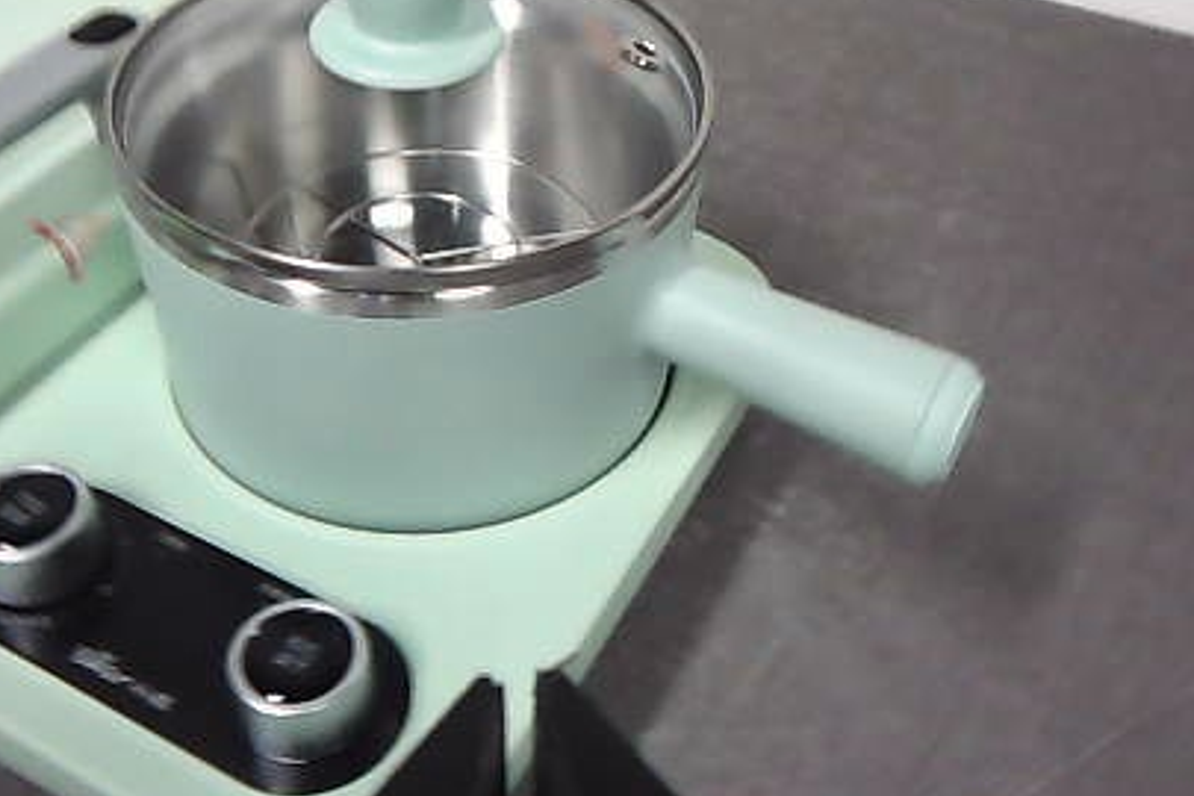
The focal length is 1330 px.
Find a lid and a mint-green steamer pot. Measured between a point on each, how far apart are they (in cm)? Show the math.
Lid: pixel (328, 154), depth ≈ 40.1 cm
Mint-green steamer pot: pixel (408, 151), depth ≈ 40.2 cm
Gap in the image plane ≈ 2.4 cm
Depth gap = 40.2 − 40.1 = 0.1 cm
Total distance = √(gap in the image plane² + depth gap²) = √(2.4² + 0.1²) = 2.4 cm
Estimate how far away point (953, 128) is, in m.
0.594
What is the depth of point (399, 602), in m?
0.346
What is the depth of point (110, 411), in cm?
39.3
